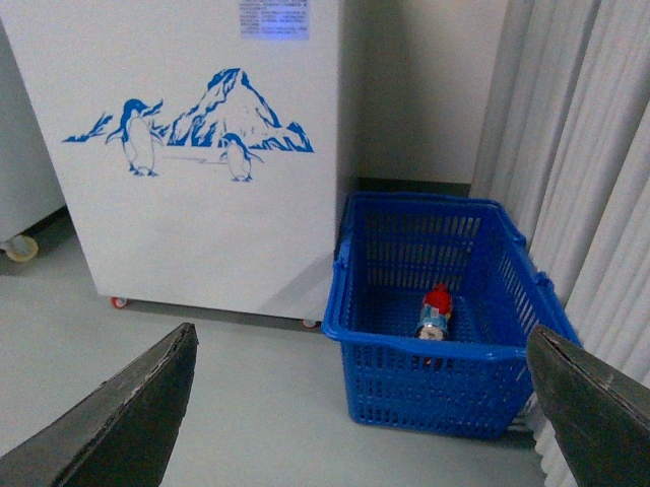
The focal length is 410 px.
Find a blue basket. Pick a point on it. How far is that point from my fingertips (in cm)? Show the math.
Where the fingertips would meet: pixel (357, 339), depth: about 10.0 cm
Blue basket: pixel (407, 242), depth: about 90.2 cm
Forward = object depth - fingertip depth = 90.2 - 10.0 = 80.2 cm
Right of the fingertips: about 17.6 cm
Down from the fingertips: about -3.5 cm
Distance = sqrt(forward^2 + right^2 + down^2) = sqrt(80.2^2 + 17.6^2 + (-3.5)^2) = 82.2 cm
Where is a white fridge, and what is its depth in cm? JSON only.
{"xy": [197, 119], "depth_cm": 64.4}
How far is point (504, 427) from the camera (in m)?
0.638
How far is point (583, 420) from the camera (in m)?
0.081
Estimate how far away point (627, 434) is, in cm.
7.1
